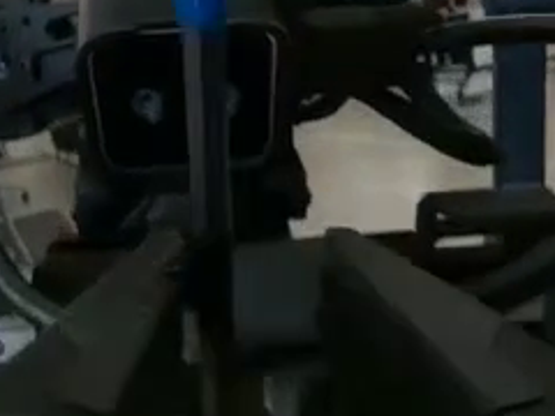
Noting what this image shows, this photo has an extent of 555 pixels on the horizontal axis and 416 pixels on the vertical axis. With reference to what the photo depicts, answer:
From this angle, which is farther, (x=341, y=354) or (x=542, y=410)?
(x=341, y=354)

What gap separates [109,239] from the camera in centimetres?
18.2

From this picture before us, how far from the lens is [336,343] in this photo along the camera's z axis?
0.101 meters

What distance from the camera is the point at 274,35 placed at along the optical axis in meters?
0.166

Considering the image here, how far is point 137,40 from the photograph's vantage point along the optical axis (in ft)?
0.519

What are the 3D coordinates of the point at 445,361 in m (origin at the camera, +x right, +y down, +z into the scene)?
(0.015, 0.014, 0.071)

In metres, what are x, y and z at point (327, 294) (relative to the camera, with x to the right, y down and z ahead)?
(0.006, 0.011, 0.103)

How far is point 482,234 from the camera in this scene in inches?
7.17

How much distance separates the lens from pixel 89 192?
18.6cm

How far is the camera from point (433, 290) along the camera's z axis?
0.286 ft

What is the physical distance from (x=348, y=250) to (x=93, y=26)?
0.292ft

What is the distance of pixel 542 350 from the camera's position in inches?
2.90

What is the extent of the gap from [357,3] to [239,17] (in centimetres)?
7.9

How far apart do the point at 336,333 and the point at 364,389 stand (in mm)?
11

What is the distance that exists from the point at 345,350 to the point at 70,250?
0.096m

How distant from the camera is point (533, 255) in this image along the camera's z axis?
17.9cm

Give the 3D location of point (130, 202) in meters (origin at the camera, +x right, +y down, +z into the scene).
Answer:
(-0.036, -0.002, 0.183)

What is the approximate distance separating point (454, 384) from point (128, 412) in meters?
0.028
